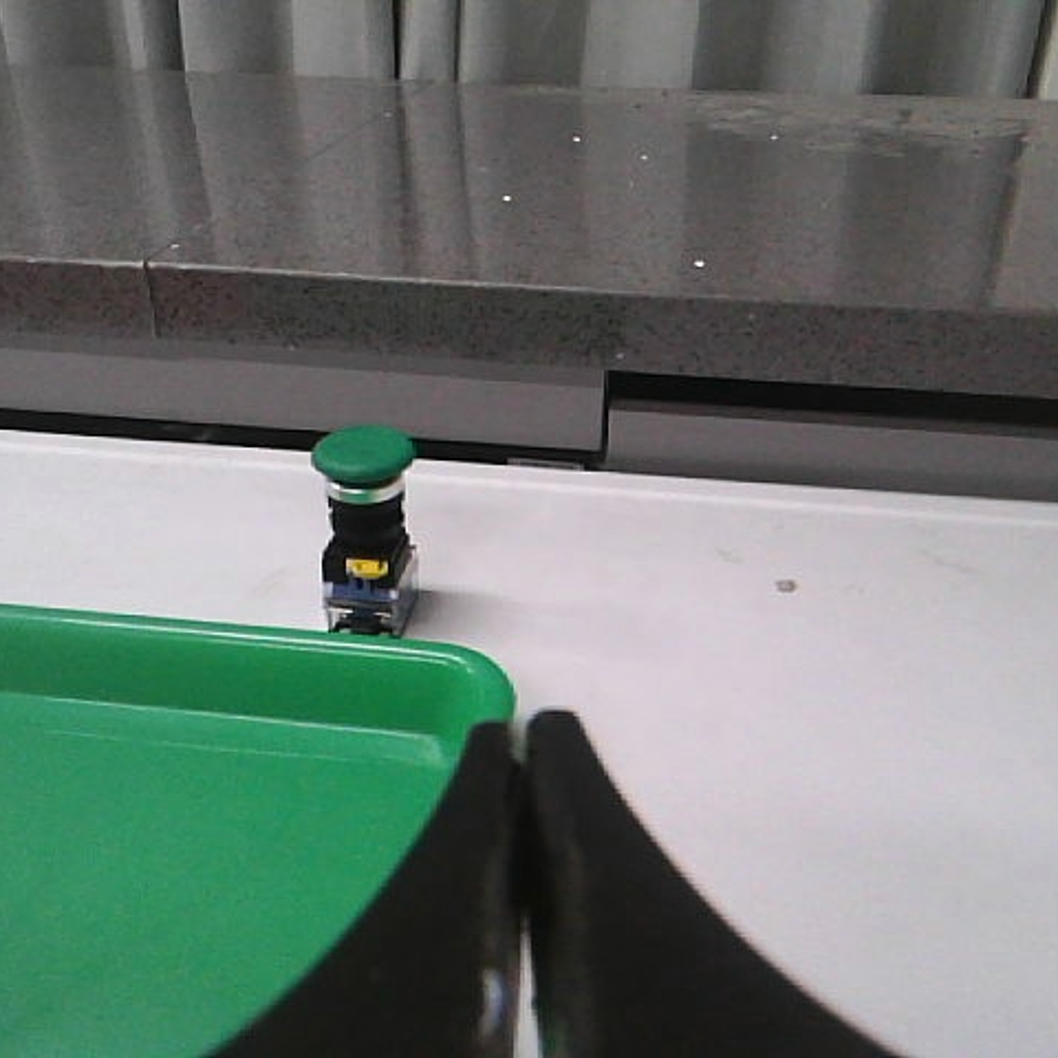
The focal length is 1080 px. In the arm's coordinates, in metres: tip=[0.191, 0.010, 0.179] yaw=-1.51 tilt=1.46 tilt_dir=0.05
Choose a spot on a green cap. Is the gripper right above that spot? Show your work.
Green cap: at (355, 457)
Spot straight below the gripper: below the image
Offset right in the image ~ -0.060 m
Offset up in the image ~ 0.271 m
Image right, in the arm's axes = (cos(yaw), sin(yaw)) = (cos(-1.51), sin(-1.51)) = (0.061, -0.998)
Image up, in the arm's axes = (-sin(yaw), cos(yaw)) = (0.998, 0.061)
Move = offset right * image right + offset up * image up = -0.060 * (0.061, -0.998) + 0.271 * (0.998, 0.061) = (0.267, 0.076) m
New position = tip + move = (0.191, 0.010) + (0.267, 0.076) = (0.458, 0.086) m
Length of the move = sqrt(0.267**2 + 0.076**2) = 0.278 m
Lined up (within 0.02 m)? 0.278 >= 0.02, so no
